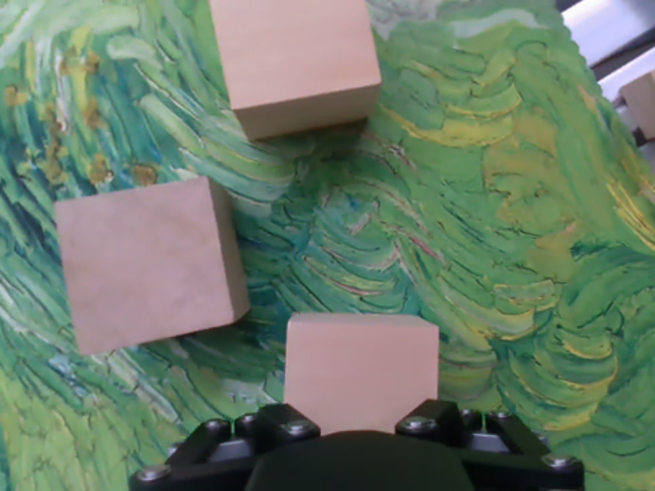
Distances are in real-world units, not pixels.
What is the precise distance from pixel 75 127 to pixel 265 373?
0.15 meters

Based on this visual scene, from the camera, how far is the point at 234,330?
298 mm

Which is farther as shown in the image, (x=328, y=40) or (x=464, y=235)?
(x=464, y=235)

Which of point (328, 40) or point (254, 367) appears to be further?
point (254, 367)

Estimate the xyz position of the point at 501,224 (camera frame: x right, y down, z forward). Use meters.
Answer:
(0.087, -0.011, 0.302)

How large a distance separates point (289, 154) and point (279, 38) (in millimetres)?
68

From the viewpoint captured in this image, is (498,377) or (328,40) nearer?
(328,40)

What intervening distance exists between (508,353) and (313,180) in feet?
0.42

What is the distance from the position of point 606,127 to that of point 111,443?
0.28m

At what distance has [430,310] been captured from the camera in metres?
0.30

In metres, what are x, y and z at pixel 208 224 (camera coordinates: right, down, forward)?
(-0.046, -0.008, 0.240)

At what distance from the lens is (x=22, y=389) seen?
0.29 m

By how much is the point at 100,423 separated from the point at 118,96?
153 millimetres

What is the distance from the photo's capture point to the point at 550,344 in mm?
302

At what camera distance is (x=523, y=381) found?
0.988 ft

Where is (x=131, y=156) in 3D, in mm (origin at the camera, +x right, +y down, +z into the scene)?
(-92, -42, 299)

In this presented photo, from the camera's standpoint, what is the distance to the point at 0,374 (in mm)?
295

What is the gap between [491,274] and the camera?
30.2cm

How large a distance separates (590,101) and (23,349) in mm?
297

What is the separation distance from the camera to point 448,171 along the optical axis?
11.91 inches

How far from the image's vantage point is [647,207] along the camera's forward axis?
305 mm
